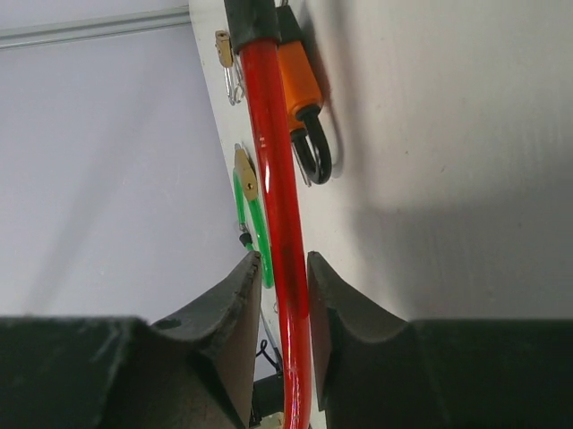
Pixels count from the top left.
How far from the camera would you say point x=526, y=58 is? Roughly is fine. Tell me briefly.
6 cm.
Need depth of point x=194, y=162 from the camera. Roughly is fine. Answer in a sentence.
I'd estimate 85 cm.
Point x=43, y=25 is how far from the camera? Roughly is fine. Answer in a sentence.
I'd say 71 cm.
Give the depth of point x=127, y=202 relative to the camera. Roughly is fine. Tell me briefly.
About 82 cm from the camera.
What's the range from the camera to point x=407, y=278? Roughly is fine. Tell me briefly.
Looks like 12 cm.
Is point x=151, y=15 nearer the camera than point x=301, y=26, or is it the reverse? Answer in a sentence.
The nearer one is point x=301, y=26.
Next, the distance between point x=127, y=202 and point x=301, y=26. Roughly is fine. Tell me briefly.
About 77 cm, straight-line.
